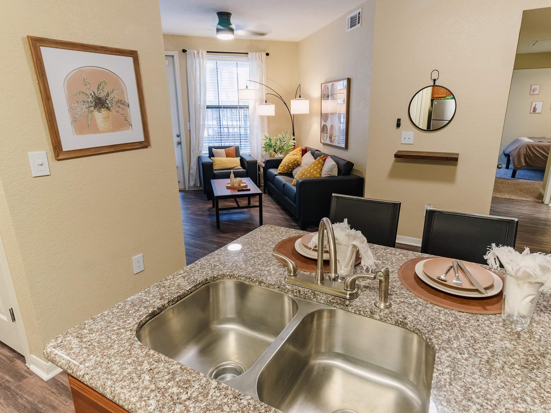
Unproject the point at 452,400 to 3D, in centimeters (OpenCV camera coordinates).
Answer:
(38, 42, 70)

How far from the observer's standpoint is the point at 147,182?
228 cm

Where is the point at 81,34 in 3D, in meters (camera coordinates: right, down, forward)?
(-1.03, -0.92, 1.80)

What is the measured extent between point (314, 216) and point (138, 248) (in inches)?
89.6

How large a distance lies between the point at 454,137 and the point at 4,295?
12.0 ft

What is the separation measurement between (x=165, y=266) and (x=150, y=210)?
0.47m

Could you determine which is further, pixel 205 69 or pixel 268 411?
pixel 205 69

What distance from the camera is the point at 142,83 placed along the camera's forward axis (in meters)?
2.15

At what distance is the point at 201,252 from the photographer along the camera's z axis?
354 cm

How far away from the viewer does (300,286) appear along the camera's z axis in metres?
1.17

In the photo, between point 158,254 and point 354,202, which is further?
point 158,254

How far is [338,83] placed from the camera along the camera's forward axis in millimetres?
4554

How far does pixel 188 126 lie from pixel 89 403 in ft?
18.7

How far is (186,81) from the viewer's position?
5900 mm

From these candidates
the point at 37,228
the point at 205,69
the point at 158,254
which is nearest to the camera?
the point at 37,228

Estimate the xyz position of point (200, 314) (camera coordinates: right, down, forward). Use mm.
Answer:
(-271, 392, 1220)

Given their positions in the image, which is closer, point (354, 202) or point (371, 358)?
point (371, 358)

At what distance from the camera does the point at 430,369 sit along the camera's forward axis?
0.90 m

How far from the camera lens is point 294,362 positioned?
1.03m

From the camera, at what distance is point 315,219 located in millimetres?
4120

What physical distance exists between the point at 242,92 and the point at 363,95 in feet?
8.03

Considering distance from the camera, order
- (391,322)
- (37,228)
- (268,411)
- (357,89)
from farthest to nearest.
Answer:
1. (357,89)
2. (37,228)
3. (391,322)
4. (268,411)

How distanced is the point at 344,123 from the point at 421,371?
154 inches
